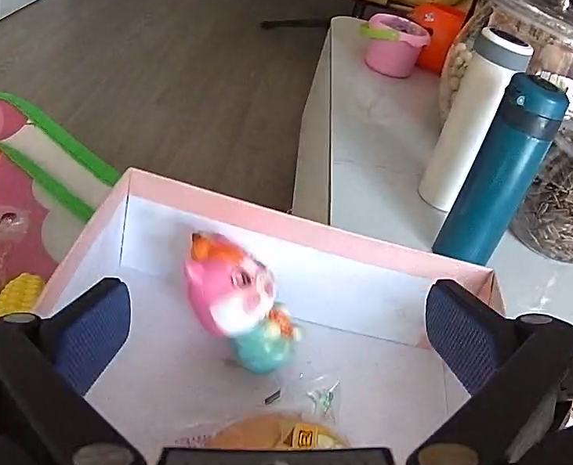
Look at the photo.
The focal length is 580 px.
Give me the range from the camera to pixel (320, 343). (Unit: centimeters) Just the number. 31.3
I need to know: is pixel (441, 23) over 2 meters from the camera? no
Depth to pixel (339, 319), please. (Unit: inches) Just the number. 12.4
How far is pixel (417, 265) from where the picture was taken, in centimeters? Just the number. 29.2
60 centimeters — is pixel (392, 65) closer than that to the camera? no
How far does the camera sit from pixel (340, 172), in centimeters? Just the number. 72.2
